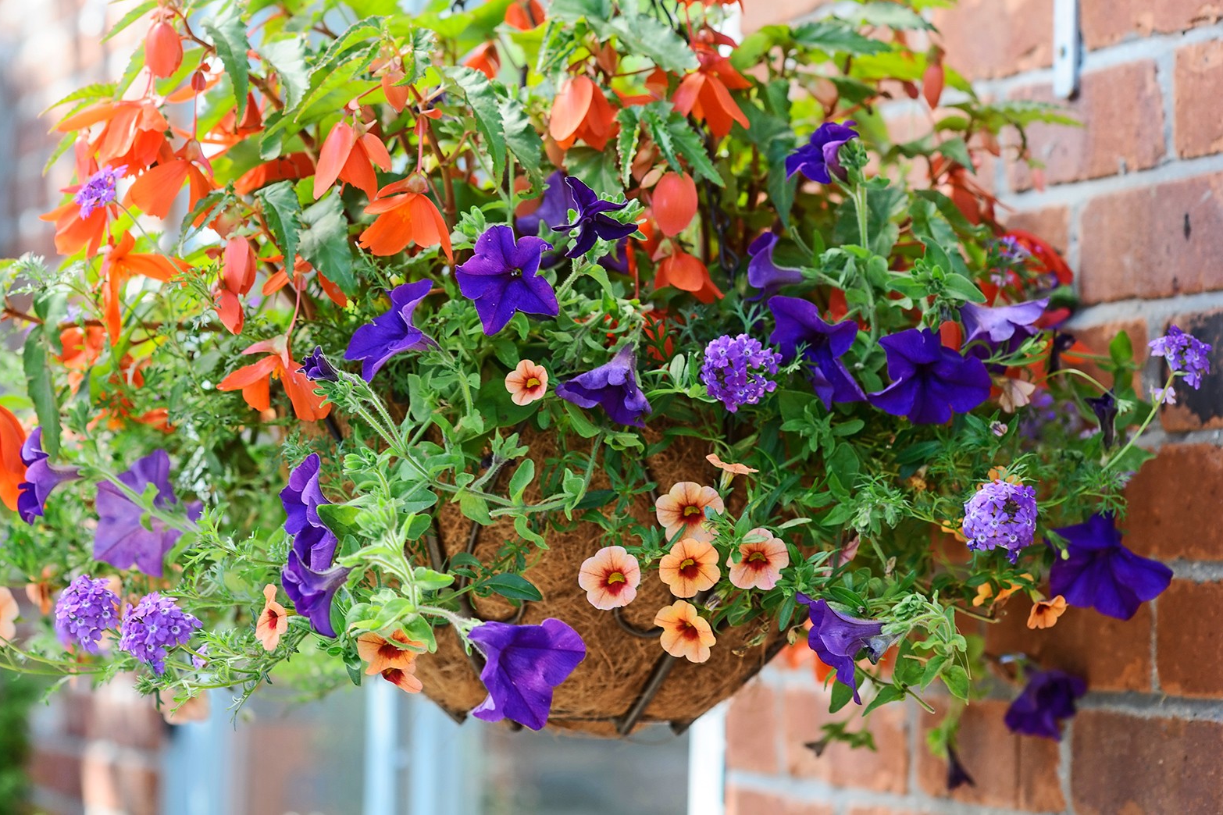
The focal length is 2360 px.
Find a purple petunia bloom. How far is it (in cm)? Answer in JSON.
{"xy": [928, 379], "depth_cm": 149.2}
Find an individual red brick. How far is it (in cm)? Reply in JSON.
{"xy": [1102, 130], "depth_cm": 182.9}
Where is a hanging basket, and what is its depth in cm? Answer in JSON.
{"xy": [609, 636], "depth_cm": 157.2}
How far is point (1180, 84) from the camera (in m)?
1.751
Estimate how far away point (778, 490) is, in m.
1.507
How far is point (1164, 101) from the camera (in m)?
1.766
